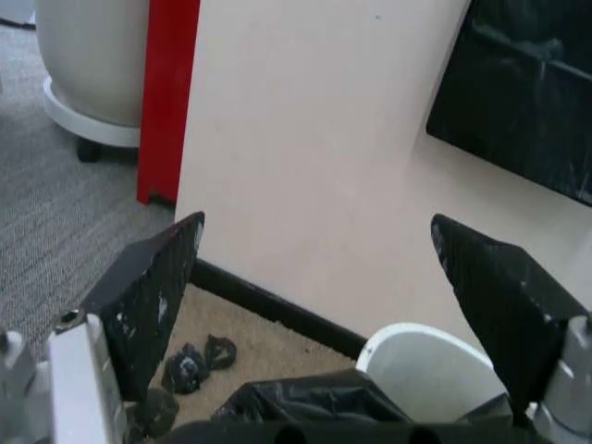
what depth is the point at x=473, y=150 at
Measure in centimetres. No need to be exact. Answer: 46
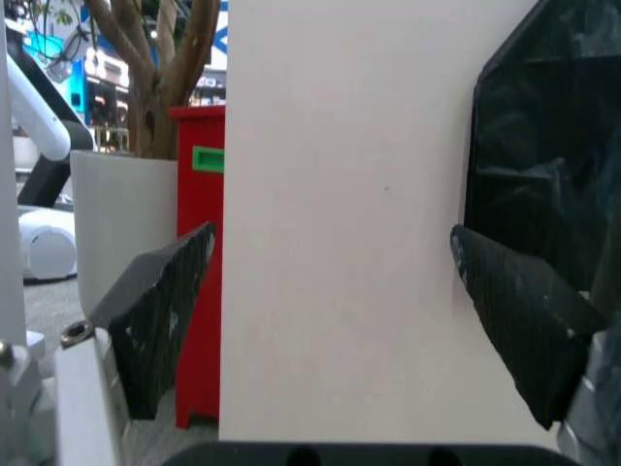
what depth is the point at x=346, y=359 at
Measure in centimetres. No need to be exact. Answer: 55
